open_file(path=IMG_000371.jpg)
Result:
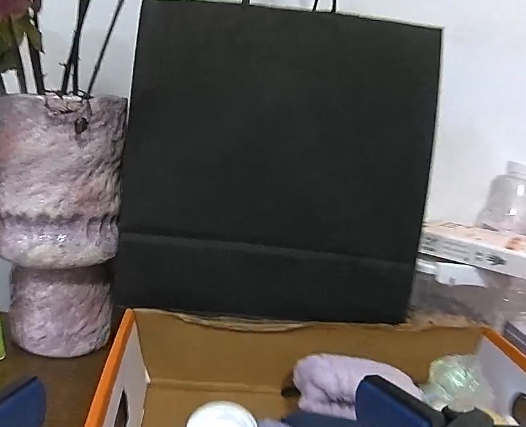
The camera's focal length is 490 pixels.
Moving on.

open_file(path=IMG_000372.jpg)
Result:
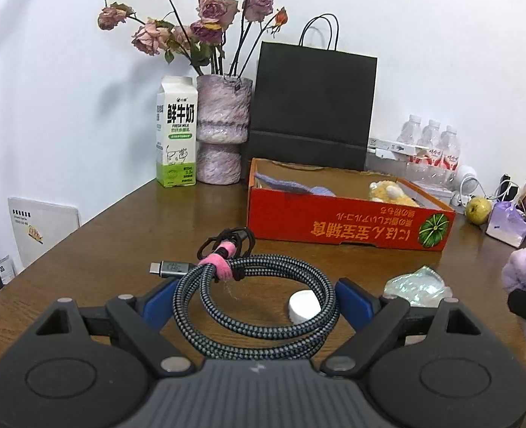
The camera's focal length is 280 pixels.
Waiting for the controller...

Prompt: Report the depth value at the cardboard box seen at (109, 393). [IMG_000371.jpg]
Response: It's roughly 26.0 cm from the lens.

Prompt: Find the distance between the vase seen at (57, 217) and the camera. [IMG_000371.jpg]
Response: Approximately 37.6 cm.

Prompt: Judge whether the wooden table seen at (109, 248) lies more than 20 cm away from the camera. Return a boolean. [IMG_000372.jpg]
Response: true

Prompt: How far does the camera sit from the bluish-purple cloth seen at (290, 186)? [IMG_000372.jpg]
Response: I'd estimate 35.8 cm.

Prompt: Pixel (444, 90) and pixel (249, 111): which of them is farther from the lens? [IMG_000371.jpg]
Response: It's pixel (444, 90).

